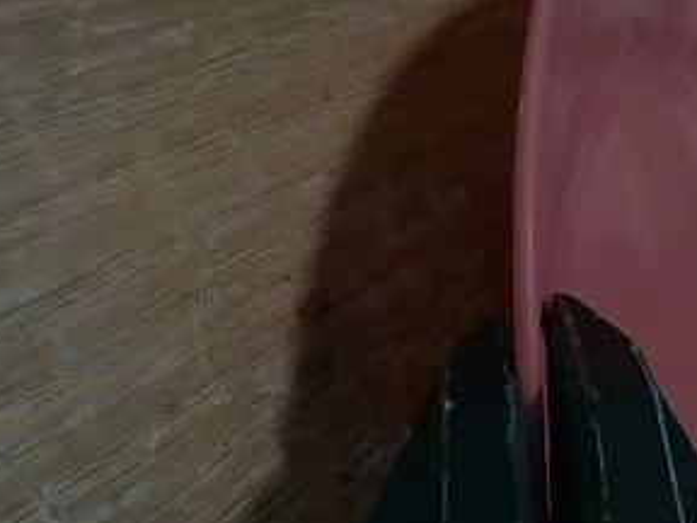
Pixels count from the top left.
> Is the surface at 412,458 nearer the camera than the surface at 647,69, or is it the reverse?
Measured from the camera, the closer of the surface at 412,458 and the surface at 647,69 is the surface at 412,458.
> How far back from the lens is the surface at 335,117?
The surface at 335,117 appears at a camera distance of 15.2 cm.
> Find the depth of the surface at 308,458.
From the viewpoint of this photo, the surface at 308,458 is 13.7 cm away.
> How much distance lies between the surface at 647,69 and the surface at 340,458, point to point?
The segment joining the surface at 647,69 and the surface at 340,458 has a length of 9.5 cm.
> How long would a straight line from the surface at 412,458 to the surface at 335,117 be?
The surface at 335,117 lies at a distance from the surface at 412,458 of about 8.0 cm.
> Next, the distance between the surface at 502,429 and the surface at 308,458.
The estimated distance from the surface at 308,458 to the surface at 502,429 is 5.9 cm.
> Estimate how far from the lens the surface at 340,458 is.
From where the picture was taken, the surface at 340,458 is about 14.0 cm away.
